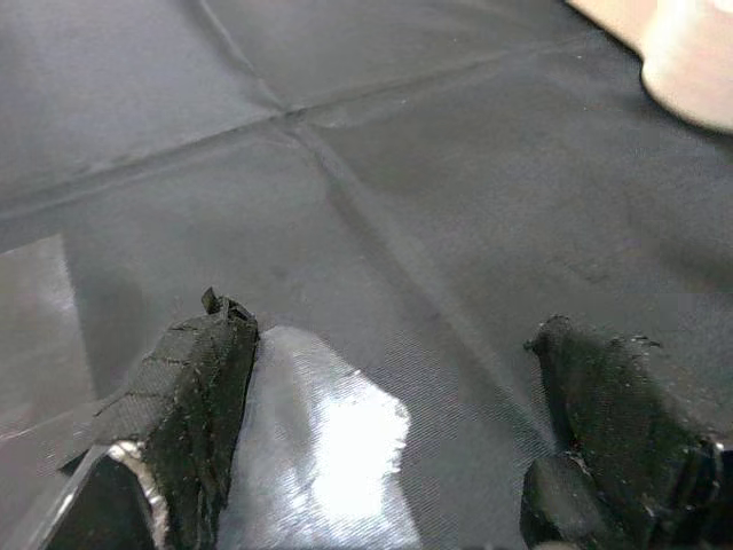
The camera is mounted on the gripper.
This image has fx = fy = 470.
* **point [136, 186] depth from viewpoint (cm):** 17.0
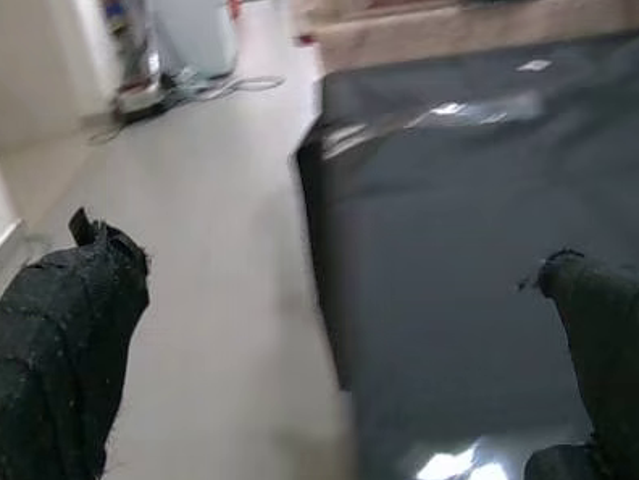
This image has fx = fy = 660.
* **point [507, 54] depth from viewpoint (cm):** 71.9
